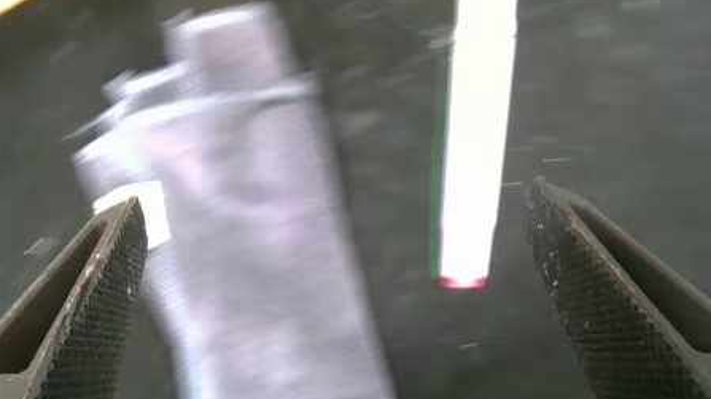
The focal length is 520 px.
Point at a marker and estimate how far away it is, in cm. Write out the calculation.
Location: (479, 115)
Opposite edges: (445, 118), (508, 123)
Size in pixels = sqrt((508 - 445)^2 + (123 - 118)^2) = 63 px
Actual size ≈ 3.2 cm
Depth = focal length * actual size / size in pixels = 520 * 3.2 / 63 = 26.4 cm
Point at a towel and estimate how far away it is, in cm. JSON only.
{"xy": [256, 304], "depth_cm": 21.6}
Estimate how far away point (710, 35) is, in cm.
25.5
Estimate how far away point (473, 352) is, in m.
0.251
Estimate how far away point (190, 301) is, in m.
0.215
